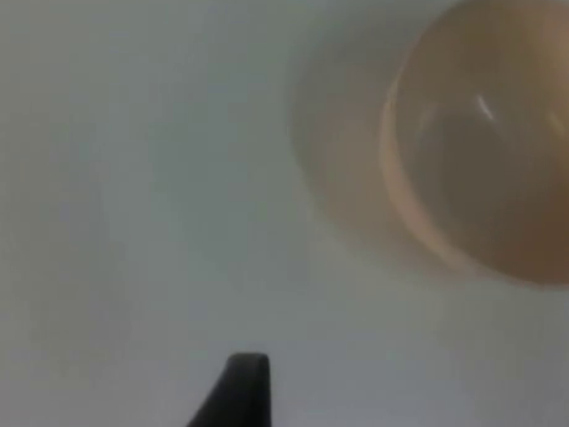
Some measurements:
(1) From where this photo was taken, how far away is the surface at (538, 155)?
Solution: 41.9 cm
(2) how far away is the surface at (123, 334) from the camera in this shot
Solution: 34.7 cm
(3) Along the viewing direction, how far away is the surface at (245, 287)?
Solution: 36.8 cm
